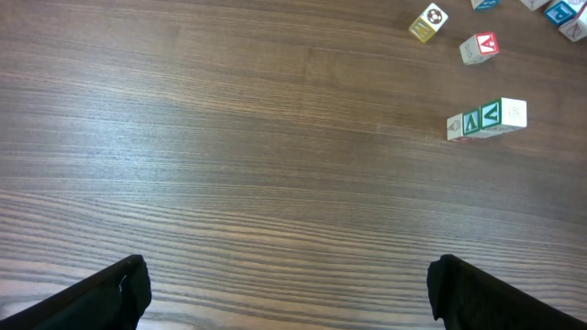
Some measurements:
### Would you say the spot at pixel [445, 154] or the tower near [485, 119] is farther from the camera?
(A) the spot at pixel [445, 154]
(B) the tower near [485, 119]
A

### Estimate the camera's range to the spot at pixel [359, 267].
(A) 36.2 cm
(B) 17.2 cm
A

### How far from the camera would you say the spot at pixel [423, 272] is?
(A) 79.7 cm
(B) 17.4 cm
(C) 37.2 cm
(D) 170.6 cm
C

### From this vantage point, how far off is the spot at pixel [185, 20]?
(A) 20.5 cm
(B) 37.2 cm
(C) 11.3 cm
B

